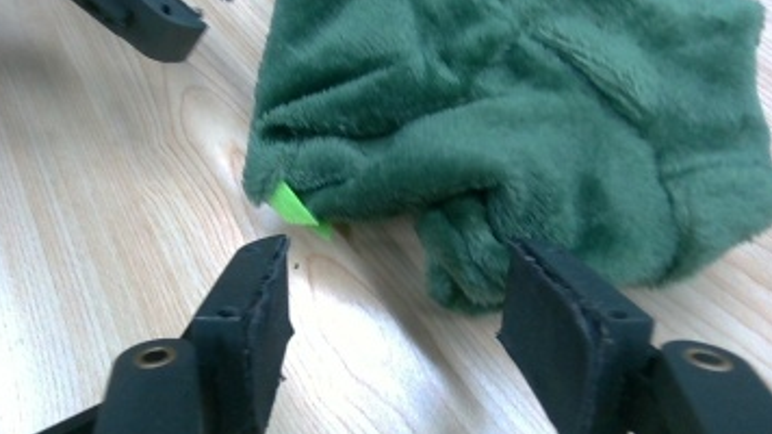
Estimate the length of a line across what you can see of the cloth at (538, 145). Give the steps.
Physical size ≈ 13.9 cm
Opposite edges: (250, 145), (768, 145)
Size in the image = 768 - 250 = 518 px
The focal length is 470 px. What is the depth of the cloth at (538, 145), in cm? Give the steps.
Distance from the camera = focal length · physical size / size in the image = 470 · 13.9 / 518 = 12.6 cm
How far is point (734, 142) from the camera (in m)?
0.118
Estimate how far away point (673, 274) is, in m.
0.113
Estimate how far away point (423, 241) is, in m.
0.120
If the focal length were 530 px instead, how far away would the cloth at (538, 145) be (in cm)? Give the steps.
Distance from the camera = focal length · physical size / size in the image = 530 · 13.9 / 518 = 14.2 cm
